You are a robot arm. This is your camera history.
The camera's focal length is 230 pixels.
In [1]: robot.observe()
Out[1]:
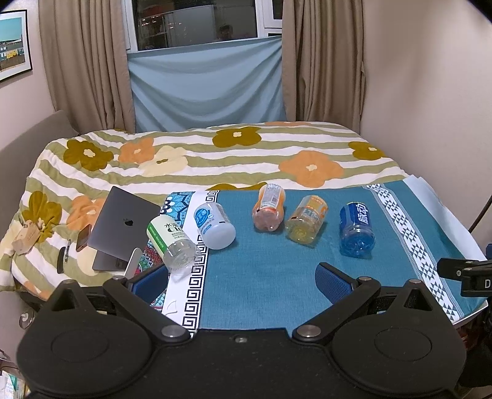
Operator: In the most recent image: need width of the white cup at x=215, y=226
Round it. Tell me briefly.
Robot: Something like 6 cm.
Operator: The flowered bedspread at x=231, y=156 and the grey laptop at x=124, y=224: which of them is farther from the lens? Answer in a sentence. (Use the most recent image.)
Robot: The flowered bedspread is deeper.
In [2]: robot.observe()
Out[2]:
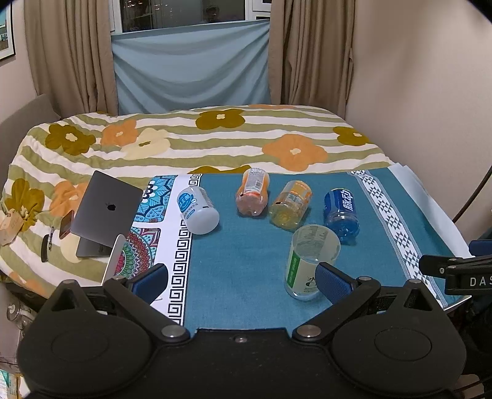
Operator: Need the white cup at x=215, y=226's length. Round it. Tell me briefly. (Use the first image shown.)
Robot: About 9 cm.
